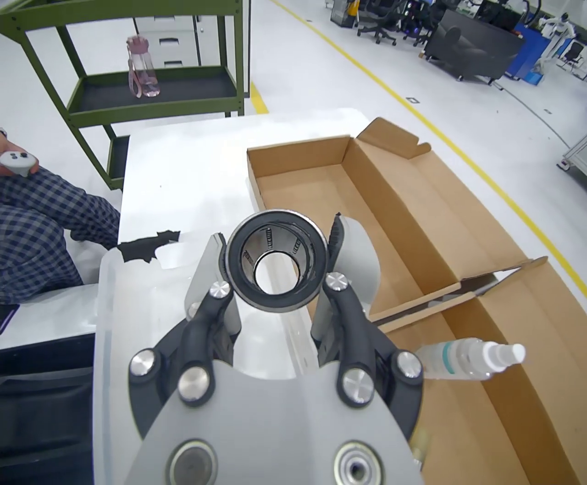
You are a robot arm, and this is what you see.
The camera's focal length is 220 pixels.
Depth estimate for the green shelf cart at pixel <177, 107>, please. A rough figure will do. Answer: About 33 in
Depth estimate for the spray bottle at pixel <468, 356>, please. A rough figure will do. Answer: About 8 in
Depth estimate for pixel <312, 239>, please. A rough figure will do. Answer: About 4 in
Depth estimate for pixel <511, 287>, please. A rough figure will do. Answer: About 12 in
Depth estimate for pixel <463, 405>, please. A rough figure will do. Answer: About 10 in
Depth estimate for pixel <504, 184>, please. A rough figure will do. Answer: About 59 in
